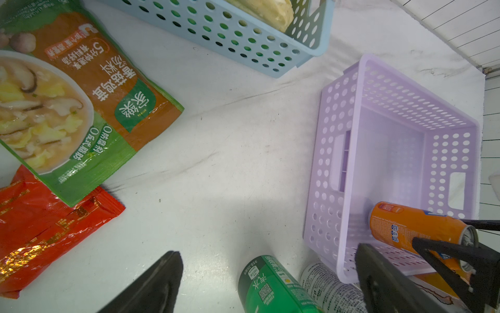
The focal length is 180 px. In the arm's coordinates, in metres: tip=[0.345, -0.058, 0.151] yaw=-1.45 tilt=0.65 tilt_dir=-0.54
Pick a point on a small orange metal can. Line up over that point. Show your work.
Small orange metal can: at (411, 228)
Spot straight below the gripper: (212, 204)
Error right in the picture ≈ 0.253 m
Error up in the picture ≈ -0.039 m
Picture right, in the arm's axes = (cos(yaw), sin(yaw)) = (cos(-1.45), sin(-1.45)) = (0.121, -0.993)
Picture up, in the arm's axes = (-sin(yaw), cos(yaw)) = (0.993, 0.121)
Move = error right × picture right + error up × picture up = 0.253 × (0.121, -0.993) + (-0.039) × (0.993, 0.121) = (-0.008, -0.256) m
New position = tip + move = (0.345, -0.058) + (-0.008, -0.256) = (0.337, -0.314) m
Length of the move = √((-0.008)² + (-0.256)²) = 0.256 m
Lined up before the move (within 0.02 m)? 0.256 ≥ 0.02, so no
